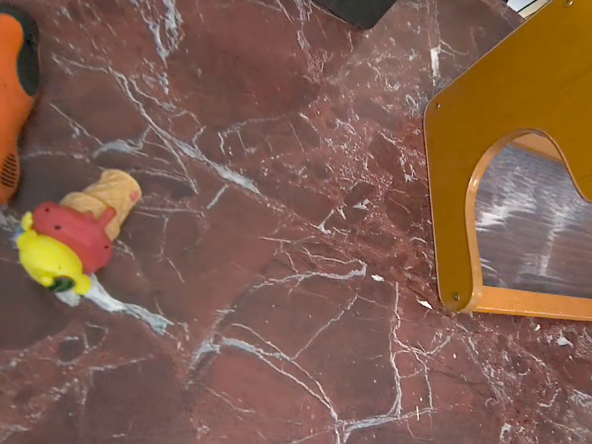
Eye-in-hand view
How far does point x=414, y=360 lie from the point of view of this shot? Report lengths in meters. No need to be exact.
0.33

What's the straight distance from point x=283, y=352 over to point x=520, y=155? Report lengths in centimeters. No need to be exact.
34

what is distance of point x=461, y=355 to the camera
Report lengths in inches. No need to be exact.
14

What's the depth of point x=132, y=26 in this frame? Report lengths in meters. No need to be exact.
0.31

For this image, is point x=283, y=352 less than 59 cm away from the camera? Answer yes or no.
Yes.

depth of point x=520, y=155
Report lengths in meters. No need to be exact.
0.45

